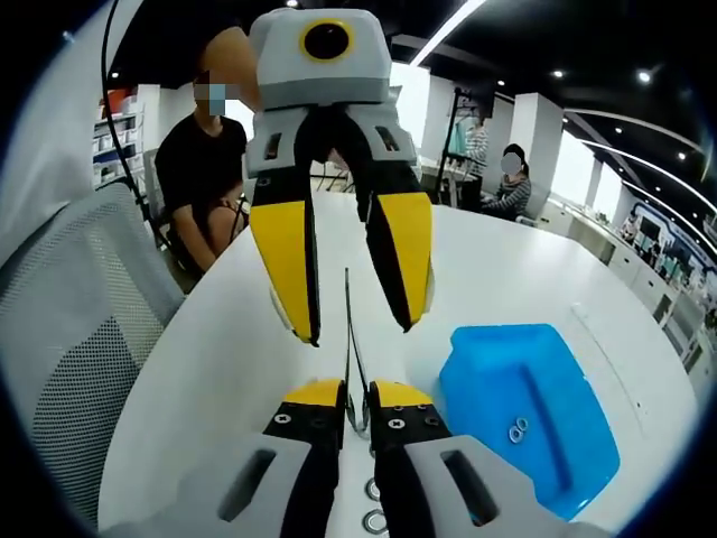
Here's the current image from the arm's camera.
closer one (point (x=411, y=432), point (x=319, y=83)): Point (x=411, y=432).
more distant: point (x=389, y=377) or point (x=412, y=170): Point (x=389, y=377).
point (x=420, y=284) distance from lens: 7 centimeters.
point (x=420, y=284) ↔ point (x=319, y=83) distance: 12 centimeters.
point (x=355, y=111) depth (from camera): 11 centimeters.
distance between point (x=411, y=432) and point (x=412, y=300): 4 centimeters.
